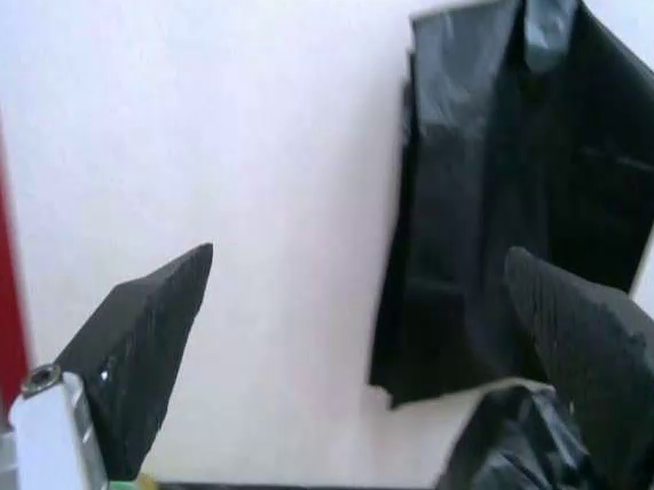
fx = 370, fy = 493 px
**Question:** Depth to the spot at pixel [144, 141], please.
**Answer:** 437 millimeters

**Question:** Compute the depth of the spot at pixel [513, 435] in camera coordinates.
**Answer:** 296 millimeters

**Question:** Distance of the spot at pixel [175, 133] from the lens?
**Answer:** 437 millimeters

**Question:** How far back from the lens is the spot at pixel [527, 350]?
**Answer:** 493 millimeters

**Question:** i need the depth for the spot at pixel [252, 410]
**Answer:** 524 millimeters

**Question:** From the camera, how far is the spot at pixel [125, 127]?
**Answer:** 432 millimeters

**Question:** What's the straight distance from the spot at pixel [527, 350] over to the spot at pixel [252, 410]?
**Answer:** 383 millimeters

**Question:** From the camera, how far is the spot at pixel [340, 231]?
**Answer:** 474 millimeters

